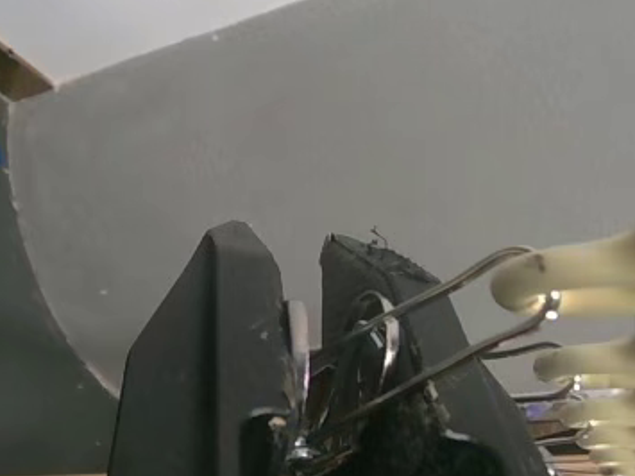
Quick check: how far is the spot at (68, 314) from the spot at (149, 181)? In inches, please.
The straight-line distance between the spot at (68, 314) and the spot at (149, 181) is 9.0 in.
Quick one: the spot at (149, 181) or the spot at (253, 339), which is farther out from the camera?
Of the spot at (253, 339) and the spot at (149, 181), the one farther from the camera is the spot at (149, 181).
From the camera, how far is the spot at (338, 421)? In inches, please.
In this image, the depth of the spot at (338, 421) is roughly 3.0 in.
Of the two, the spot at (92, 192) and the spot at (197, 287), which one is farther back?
Of the spot at (92, 192) and the spot at (197, 287), the more remote from the camera is the spot at (92, 192).
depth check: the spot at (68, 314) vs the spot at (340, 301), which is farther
Of the pair the spot at (68, 314) and the spot at (340, 301), the one farther out is the spot at (68, 314).
